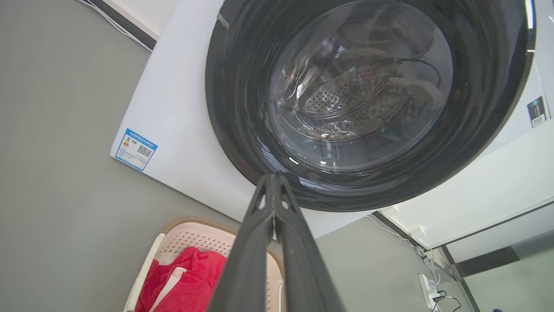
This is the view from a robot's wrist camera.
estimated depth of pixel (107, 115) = 510 millimeters
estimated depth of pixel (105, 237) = 371 millimeters
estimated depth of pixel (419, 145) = 386 millimeters
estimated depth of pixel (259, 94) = 338 millimeters
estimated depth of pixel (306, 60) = 332 millimeters
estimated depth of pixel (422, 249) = 1208 millimeters
